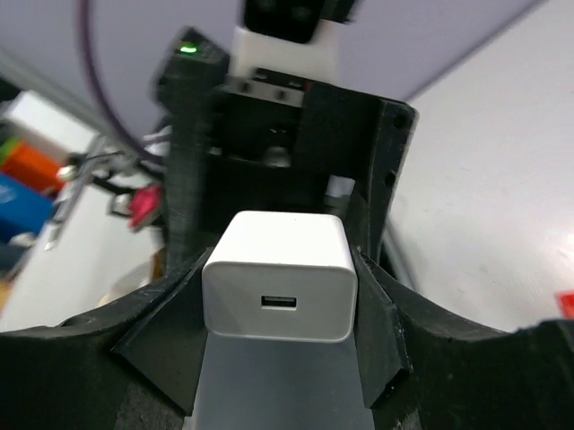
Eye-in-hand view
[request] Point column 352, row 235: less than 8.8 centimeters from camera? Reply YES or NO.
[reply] NO
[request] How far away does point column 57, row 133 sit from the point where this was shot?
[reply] around 226.6 centimeters
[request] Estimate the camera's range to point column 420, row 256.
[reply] around 52.3 centimeters
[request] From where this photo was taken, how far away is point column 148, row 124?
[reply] around 70.0 centimeters
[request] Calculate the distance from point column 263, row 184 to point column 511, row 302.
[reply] around 36.3 centimeters
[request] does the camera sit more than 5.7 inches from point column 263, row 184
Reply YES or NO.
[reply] YES
